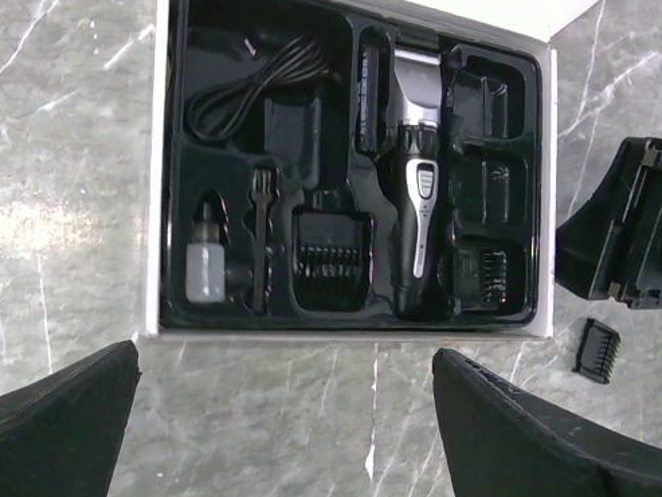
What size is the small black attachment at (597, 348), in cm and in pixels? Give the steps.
Real size ≈ 4.8 cm
Endpoints: (590, 377), (604, 326)
Size in the image = √((604 − 590)² + (377 − 326)²) = 53 px
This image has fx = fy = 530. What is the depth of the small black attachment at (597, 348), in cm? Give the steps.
Depth = focal length × real size ÷ size in the image = 530 × 4.8 ÷ 53 = 48.0 cm
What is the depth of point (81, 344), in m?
0.310
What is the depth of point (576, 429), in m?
0.089
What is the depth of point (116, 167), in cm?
31.7
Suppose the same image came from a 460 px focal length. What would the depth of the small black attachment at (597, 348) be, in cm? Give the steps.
Depth = focal length × real size ÷ size in the image = 460 × 4.8 ÷ 53 = 41.7 cm
